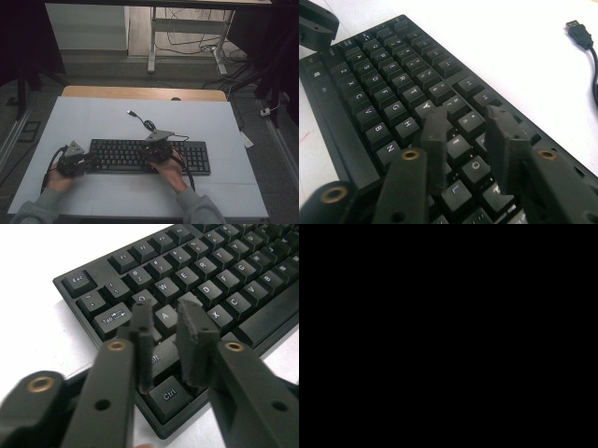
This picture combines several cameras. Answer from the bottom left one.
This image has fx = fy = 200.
(1) Please report how much more distance separates the camera from pixel column 49, row 251 than from pixel column 278, row 345. [m] Roughly is fine. Answer in JSON.
Solution: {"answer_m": 0.03}
(2) What is the distance between the camera and the keyboard at pixel column 233, row 280? [m] Roughly is fine. Answer in JSON.
Solution: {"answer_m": 0.15}
(3) is pixel column 268, row 255 nearer to camera compared to pixel column 180, row 364
Answer in JSON.
Solution: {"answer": false}
(4) Is it pixel column 265, row 235 or pixel column 12, row 381 that's farther from the camera? Answer in JSON.
Solution: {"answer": "pixel column 265, row 235"}
(5) What's the as-the-crow-flies distance from pixel column 278, row 345 to the keyboard at pixel column 233, row 280? [m] Roughly is fine. Answer in JSON.
Solution: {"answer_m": 0.06}
